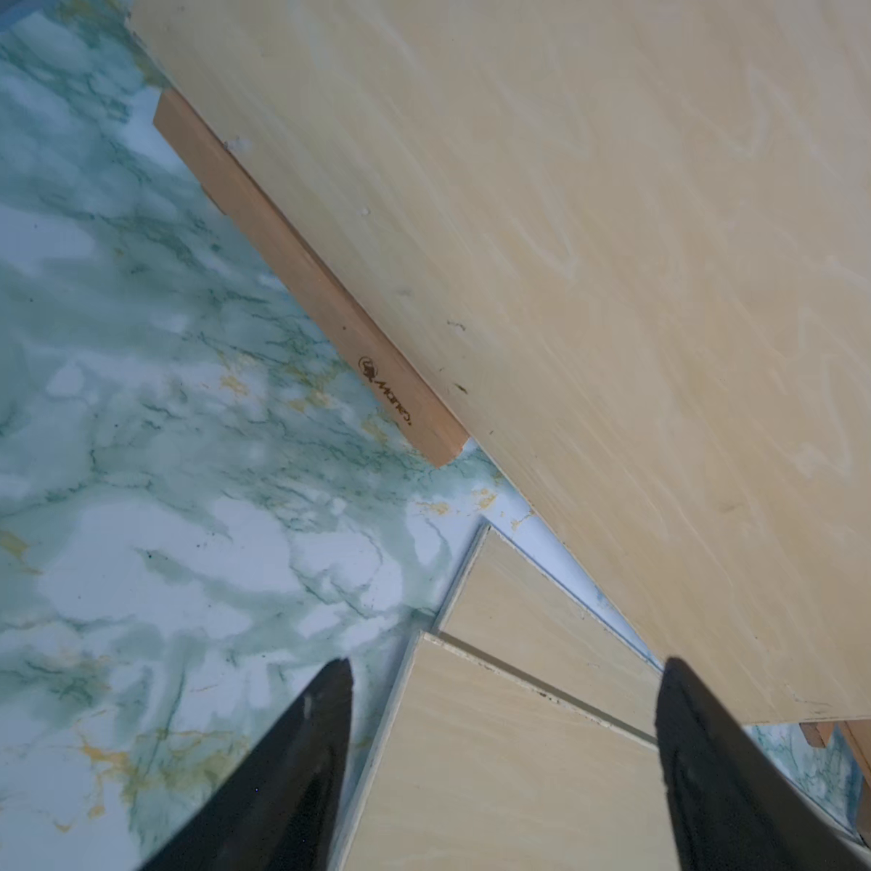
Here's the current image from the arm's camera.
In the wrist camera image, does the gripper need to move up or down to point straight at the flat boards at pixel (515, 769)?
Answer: down
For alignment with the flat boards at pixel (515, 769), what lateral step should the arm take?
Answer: 0.4 in right
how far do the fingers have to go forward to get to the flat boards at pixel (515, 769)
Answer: 3.4 in
